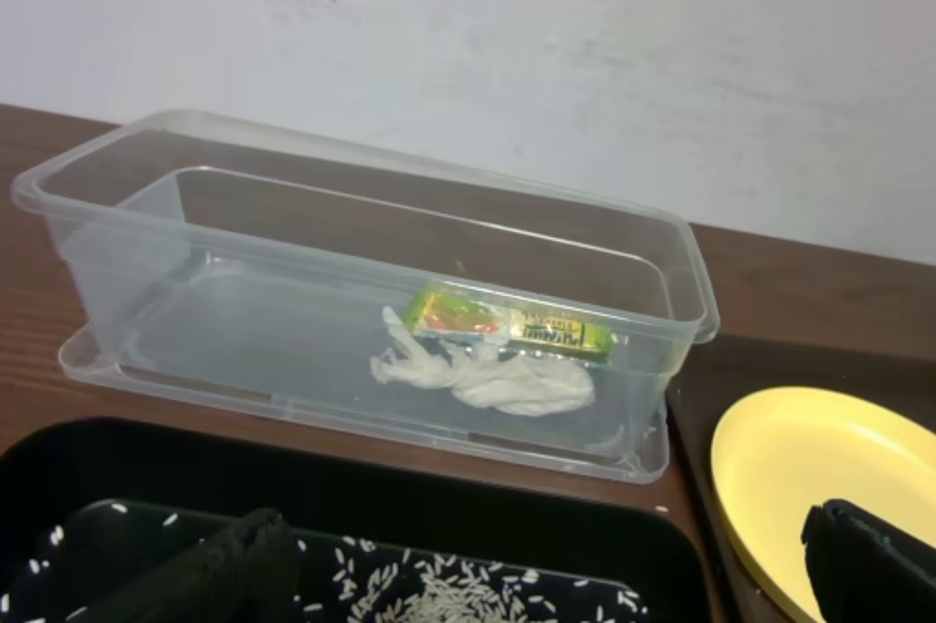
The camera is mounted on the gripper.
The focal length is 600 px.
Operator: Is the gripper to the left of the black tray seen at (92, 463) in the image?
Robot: No
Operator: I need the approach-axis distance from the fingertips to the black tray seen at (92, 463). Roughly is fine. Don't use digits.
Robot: Twelve centimetres
